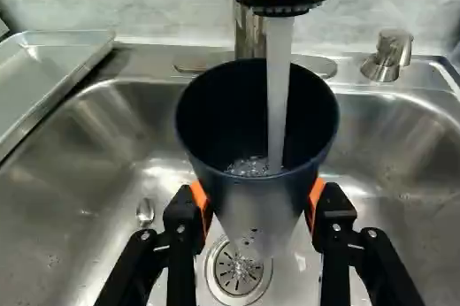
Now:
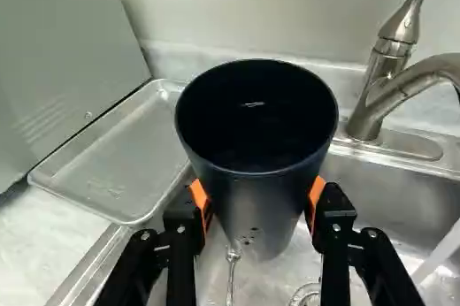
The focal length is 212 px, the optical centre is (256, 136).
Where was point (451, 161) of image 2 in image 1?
[346, 75]
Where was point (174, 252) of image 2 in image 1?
on the gripper
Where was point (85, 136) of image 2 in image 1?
out of view
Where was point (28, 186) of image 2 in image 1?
out of view
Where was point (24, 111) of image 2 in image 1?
out of view
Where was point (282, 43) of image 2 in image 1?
out of view
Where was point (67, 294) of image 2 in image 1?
out of view
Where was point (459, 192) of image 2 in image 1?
[354, 106]
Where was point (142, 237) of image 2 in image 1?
on the gripper
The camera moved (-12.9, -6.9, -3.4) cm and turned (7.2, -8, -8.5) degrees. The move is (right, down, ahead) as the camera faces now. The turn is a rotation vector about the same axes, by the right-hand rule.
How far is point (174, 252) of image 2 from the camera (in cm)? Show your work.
Same point in image 1: it moves with the camera, so can't triangulate
Depth ≈ 11.0 cm
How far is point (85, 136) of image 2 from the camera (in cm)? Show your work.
Same point in image 1: out of view, so can't triangulate
Depth ≈ 38.6 cm
